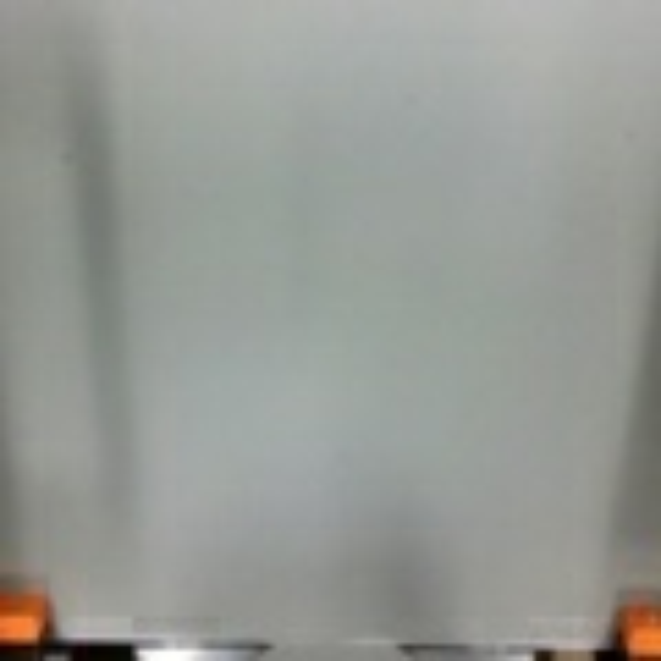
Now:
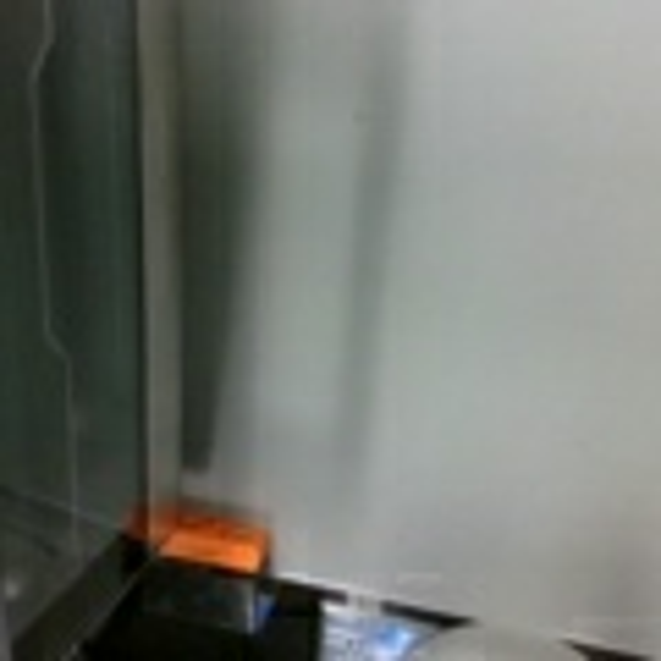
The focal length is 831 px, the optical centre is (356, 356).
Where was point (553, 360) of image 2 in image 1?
[307, 378]
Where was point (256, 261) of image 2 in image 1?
out of view
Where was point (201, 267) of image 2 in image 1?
out of view
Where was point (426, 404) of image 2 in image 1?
[192, 438]
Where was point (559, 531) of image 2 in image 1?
[341, 540]
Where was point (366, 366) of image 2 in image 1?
[122, 409]
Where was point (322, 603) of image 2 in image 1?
[138, 649]
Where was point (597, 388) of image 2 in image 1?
[353, 398]
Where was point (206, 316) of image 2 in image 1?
out of view
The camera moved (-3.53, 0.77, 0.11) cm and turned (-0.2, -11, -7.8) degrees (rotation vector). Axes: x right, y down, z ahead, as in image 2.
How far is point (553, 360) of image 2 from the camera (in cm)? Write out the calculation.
In image 1: (307, 378)
Lens distortion: small
Corrected for the turn = (307, 378) rotated by (0.2, 11, 7.8) degrees = (464, 379)
Shift in x = 464 − 553 = -89 px
Pixels from centre = 464 − 356 = 108 px
Depth = (focal length × move right − pixels from centre × move ahead) / shift = (831 × (-3.53) − 108 × 0.11) / (-89) = (-2933.43 − 11.88) / (-89) = -2945.31 / (-89) = 33.1 cm
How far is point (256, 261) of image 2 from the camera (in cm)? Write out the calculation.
In image 1: out of view, so can't triangulate
Depth by eye ≈ 34.9 cm
